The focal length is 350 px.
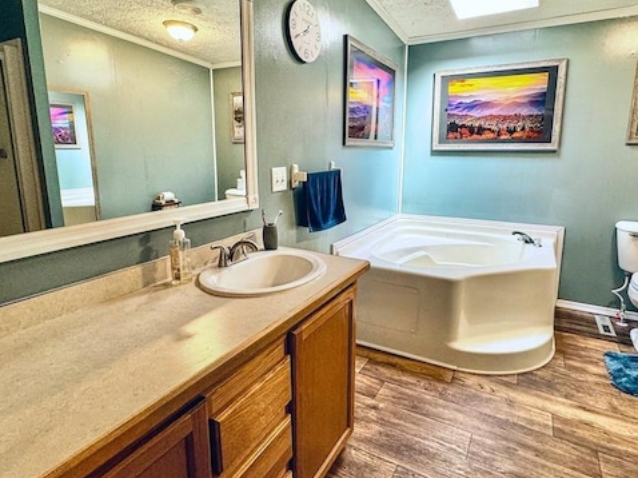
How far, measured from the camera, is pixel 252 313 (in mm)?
1051

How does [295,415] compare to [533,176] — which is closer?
[295,415]

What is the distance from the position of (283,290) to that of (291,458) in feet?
1.81

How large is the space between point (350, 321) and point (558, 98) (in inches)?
106

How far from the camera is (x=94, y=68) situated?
106 centimetres

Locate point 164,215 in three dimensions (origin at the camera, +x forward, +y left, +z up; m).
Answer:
(1.30, 0.56, 0.09)

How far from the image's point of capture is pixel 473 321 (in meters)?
2.28

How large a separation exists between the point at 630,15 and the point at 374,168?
2.24m

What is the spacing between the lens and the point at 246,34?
1462 millimetres

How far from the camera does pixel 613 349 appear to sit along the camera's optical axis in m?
2.43

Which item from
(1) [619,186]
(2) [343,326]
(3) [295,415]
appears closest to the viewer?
(3) [295,415]

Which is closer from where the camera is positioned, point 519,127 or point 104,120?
point 104,120

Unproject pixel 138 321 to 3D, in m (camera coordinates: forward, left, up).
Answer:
(1.02, 0.50, -0.22)

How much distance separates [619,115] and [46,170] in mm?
3609

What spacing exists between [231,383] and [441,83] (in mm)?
3204

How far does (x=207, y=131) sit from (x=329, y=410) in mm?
1232

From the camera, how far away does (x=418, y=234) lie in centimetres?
338

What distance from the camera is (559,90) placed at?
2.70 m

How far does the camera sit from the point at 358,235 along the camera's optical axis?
2.75 meters

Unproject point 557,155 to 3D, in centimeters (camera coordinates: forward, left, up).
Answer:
(284, -205, 72)

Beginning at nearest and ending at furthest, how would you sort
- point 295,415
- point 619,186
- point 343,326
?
1. point 295,415
2. point 343,326
3. point 619,186

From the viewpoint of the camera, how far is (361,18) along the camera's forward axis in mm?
2354
